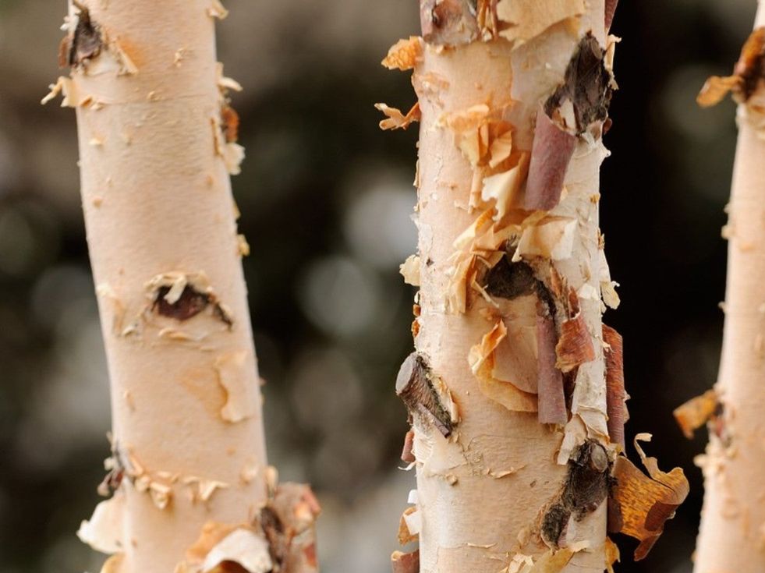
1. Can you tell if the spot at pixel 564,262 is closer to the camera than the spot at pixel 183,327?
Yes
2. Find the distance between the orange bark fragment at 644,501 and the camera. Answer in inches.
20.3
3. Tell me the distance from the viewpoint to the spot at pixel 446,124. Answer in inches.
19.4
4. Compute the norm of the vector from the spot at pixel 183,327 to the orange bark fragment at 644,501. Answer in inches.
10.9
